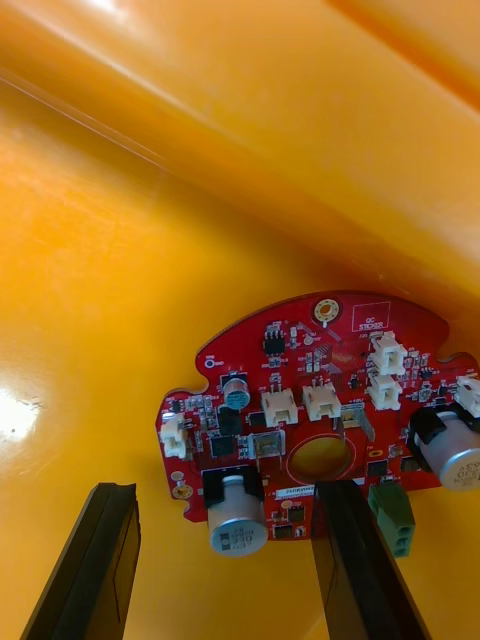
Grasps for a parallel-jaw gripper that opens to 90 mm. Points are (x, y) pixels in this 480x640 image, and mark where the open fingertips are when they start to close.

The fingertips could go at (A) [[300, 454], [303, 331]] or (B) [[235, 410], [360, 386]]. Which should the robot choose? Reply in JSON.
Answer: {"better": "A", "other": "blocked"}

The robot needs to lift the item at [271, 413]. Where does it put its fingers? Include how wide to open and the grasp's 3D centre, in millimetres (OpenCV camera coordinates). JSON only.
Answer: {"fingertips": [[297, 439], [300, 352]], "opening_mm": 28, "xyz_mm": [18, 23, 102]}

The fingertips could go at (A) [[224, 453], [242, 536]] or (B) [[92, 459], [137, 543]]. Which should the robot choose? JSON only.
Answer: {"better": "A", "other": "misses"}

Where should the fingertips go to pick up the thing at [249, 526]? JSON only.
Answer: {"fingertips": [[160, 463], [296, 521]]}

